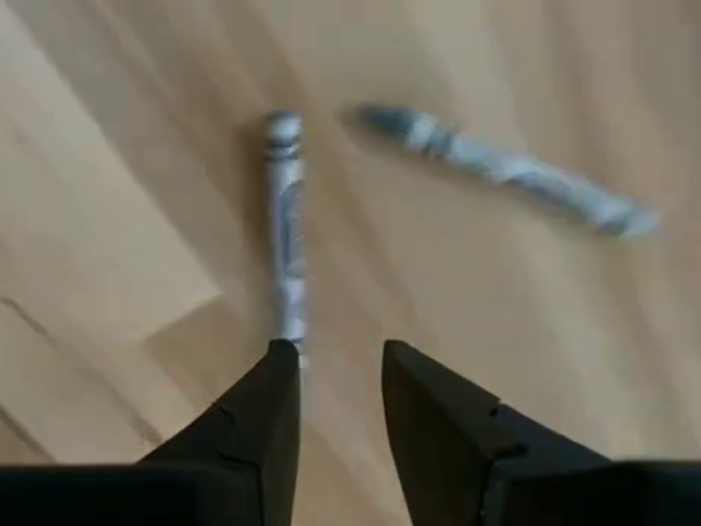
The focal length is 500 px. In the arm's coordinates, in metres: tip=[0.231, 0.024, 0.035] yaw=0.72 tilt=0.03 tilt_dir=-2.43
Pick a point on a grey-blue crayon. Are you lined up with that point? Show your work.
Grey-blue crayon: pixel (617, 215)
Going straight down, the gripper lands at: (340, 277)
Error right in the image ≈ 0.085 m
Error up in the image ≈ 0.020 m
Image right, in the arm's axes = (cos(yaw), sin(yaw)) = (cos(0.72), sin(0.72)) = (0.752, 0.659)
Image up, in the arm's axes = (-sin(yaw), cos(yaw)) = (-0.659, 0.752)
Move = error right × image right + error up × image up = 0.085 × (0.752, 0.659) + 0.020 × (-0.659, 0.752) = (0.051, 0.071) m
Goal = tip + move = (0.231, 0.024) + (0.051, 0.071) = (0.282, 0.095) m
Distance to move = √(0.051² + 0.071²) = 0.087 m
Lined up (within 0.02 m)? 0.087 ≥ 0.02, so no
